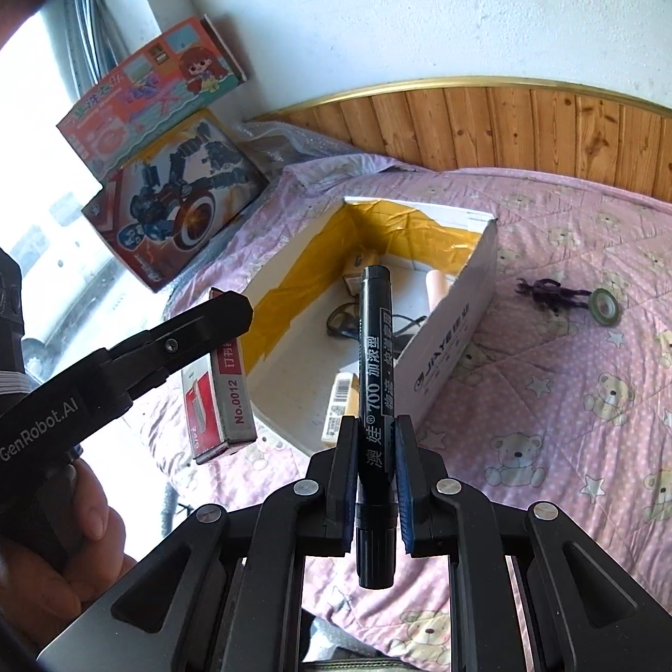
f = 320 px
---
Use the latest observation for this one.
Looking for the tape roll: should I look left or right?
right
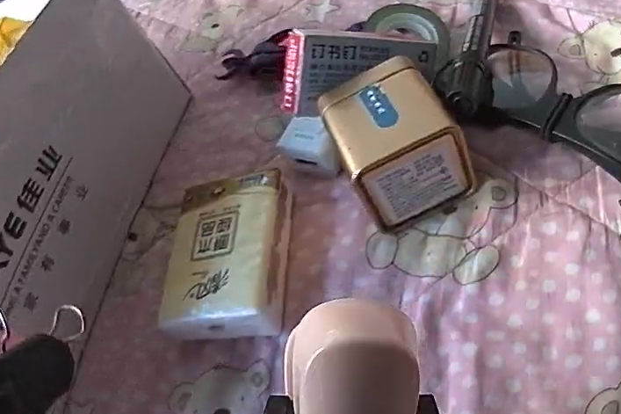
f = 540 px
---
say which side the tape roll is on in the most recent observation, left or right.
right
